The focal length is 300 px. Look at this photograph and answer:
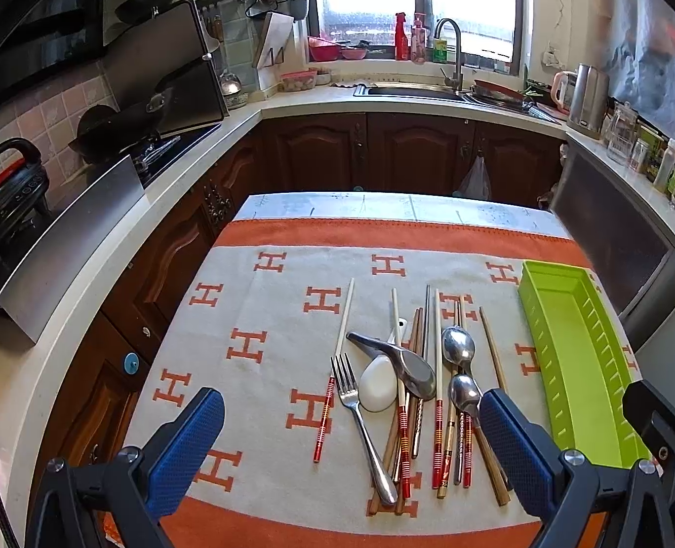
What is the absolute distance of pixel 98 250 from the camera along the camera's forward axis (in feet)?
1.217

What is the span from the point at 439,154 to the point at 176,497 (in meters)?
1.089

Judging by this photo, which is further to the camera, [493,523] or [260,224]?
[260,224]

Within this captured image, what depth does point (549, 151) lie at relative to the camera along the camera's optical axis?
2.772 ft

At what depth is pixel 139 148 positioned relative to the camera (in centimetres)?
66.3

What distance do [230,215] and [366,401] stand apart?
25.93 inches

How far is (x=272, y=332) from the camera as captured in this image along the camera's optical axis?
35.9 centimetres

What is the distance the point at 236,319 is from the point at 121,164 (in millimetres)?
366

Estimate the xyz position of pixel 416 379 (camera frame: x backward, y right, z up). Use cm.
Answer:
(-27.9, 7.8, -10.4)

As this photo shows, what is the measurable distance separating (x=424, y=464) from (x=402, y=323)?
0.550ft

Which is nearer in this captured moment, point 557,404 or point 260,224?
point 557,404

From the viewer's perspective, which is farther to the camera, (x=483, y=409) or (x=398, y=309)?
(x=398, y=309)

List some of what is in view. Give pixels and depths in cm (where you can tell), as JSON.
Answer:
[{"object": "steel ladle spoon", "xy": [407, 363], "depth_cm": 28.9}, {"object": "lime green tray", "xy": [577, 356], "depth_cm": 29.0}, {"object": "white ceramic spoon", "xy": [377, 383], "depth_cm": 28.5}, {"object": "metal fork", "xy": [358, 415], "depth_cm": 27.4}, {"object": "wok", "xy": [108, 134]}]

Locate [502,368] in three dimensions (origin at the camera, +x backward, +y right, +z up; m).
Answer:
(-0.295, 0.187, -0.104)

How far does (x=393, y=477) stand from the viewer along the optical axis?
0.223 metres

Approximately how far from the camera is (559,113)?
0.923 m

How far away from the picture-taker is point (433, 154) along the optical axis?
0.957 meters

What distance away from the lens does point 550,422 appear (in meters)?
0.239
